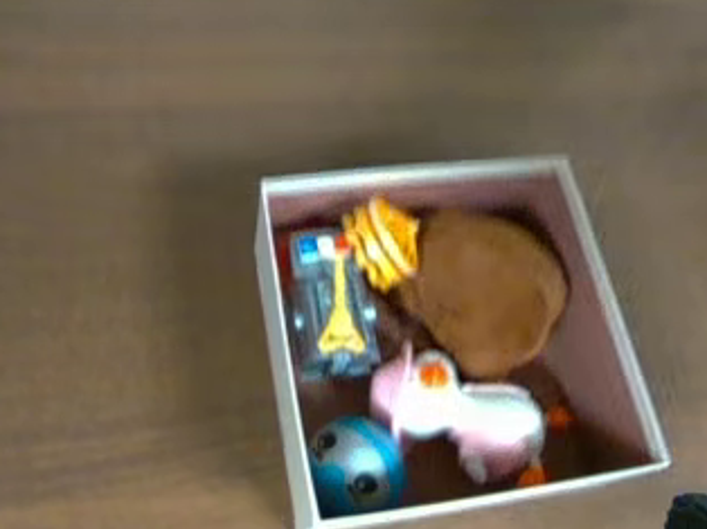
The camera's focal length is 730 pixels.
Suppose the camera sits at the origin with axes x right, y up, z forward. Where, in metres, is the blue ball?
[0.018, -0.095, 0.392]
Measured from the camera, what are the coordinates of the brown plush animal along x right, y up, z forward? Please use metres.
[0.096, -0.007, 0.424]
